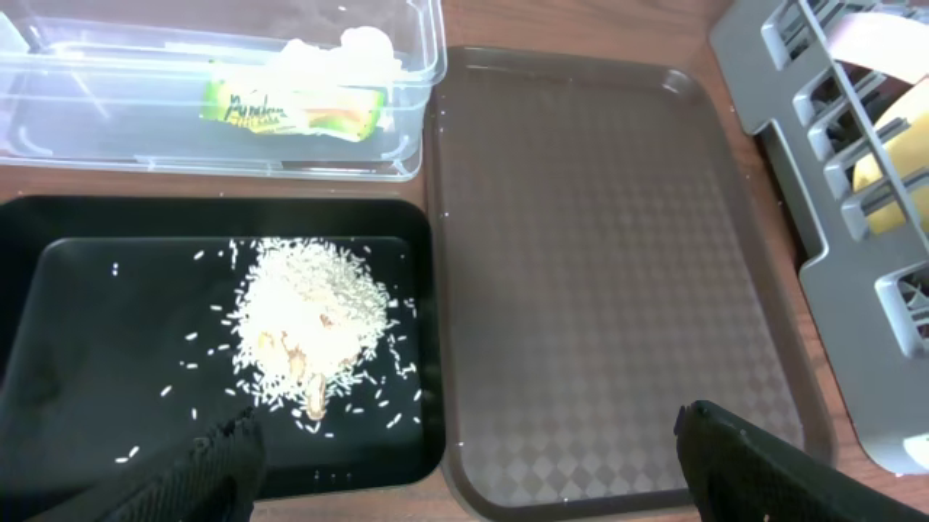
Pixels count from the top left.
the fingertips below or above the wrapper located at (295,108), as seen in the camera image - Below
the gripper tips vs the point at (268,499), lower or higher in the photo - Higher
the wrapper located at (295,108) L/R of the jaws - Left
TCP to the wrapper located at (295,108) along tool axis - 259 millimetres
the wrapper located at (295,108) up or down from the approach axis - Up
